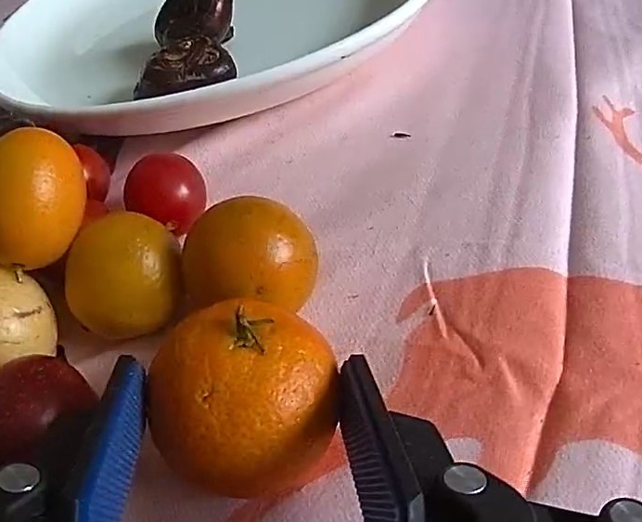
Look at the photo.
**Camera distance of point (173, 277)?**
Roughly 15.6 cm

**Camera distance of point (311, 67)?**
Roughly 20.0 cm

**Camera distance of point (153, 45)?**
Roughly 29.3 cm

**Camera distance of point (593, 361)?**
Roughly 13.9 cm

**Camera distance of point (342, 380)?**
Roughly 12.1 cm

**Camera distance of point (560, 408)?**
Roughly 13.2 cm

